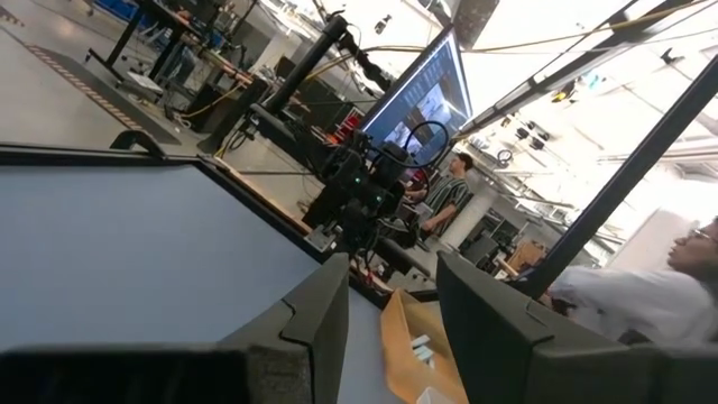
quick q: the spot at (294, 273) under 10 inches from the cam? no
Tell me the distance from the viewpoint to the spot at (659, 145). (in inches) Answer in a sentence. In this image, the depth of the spot at (659, 145) is roughly 28.3 inches.
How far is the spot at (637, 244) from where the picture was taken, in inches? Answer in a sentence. Relative to the camera, the spot at (637, 244) sits at a depth of 148.4 inches.
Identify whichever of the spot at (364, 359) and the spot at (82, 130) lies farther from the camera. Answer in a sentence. Measured from the camera, the farther of the spot at (364, 359) and the spot at (82, 130) is the spot at (82, 130).
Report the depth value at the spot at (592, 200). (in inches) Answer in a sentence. The spot at (592, 200) has a depth from the camera of 29.2 inches.
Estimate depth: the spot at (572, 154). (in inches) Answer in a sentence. The spot at (572, 154) has a depth from the camera of 174.8 inches.
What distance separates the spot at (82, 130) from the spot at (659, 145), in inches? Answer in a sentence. A straight line from the spot at (82, 130) to the spot at (659, 145) would be 125.6 inches long.
